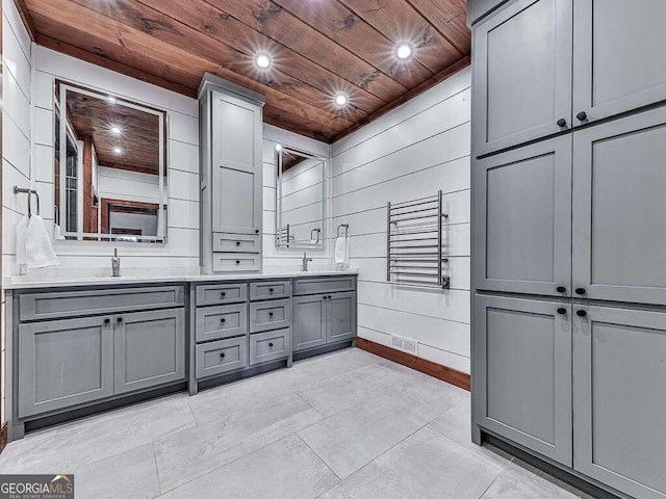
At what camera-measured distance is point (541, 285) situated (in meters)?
1.40

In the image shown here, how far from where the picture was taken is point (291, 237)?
3.38 metres

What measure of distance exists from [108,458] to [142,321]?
0.80 metres

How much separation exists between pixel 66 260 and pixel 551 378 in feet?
10.1

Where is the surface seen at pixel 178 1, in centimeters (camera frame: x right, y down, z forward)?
(-94, -151, 181)

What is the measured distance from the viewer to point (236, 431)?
1747mm

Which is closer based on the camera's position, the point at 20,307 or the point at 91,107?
the point at 20,307

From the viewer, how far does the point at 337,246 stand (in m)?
3.44

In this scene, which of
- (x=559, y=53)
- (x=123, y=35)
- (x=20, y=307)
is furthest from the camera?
(x=123, y=35)

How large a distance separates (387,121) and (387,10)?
3.84 ft

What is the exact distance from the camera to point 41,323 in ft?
5.64

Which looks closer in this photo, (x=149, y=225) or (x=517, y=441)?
(x=517, y=441)

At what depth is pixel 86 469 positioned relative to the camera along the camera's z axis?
1.43m

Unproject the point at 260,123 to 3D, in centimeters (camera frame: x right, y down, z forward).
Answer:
(-68, -118, 279)

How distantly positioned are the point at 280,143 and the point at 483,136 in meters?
2.29

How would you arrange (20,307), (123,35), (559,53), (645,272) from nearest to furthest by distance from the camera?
(645,272)
(559,53)
(20,307)
(123,35)

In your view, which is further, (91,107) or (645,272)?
(91,107)

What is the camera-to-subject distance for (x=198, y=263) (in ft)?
8.87

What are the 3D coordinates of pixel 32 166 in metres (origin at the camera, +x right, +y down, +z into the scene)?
(-2.04, -0.56, 2.03)

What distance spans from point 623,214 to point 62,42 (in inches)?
137

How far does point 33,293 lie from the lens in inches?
67.1

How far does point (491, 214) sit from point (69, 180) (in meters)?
2.86

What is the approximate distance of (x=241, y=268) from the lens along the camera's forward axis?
2.70 metres
